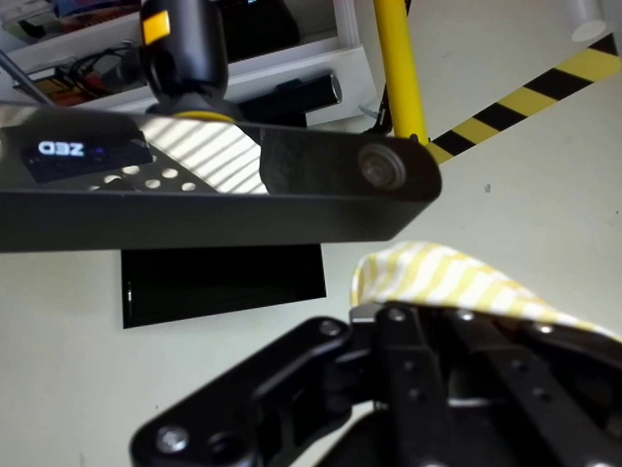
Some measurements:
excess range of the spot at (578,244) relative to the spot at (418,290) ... 124.5 centimeters
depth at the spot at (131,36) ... 157.2 centimeters
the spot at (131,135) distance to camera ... 14.0 centimeters
